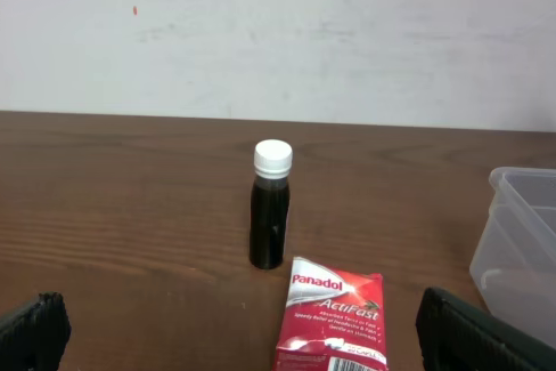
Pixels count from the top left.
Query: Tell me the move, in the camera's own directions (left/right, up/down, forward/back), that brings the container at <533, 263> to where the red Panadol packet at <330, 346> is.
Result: left by 136 mm, down by 50 mm, back by 8 mm
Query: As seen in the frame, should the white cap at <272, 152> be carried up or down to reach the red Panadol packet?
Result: down
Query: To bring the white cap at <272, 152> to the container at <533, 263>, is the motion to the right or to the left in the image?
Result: right
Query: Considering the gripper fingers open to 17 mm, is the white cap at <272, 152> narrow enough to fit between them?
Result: nope
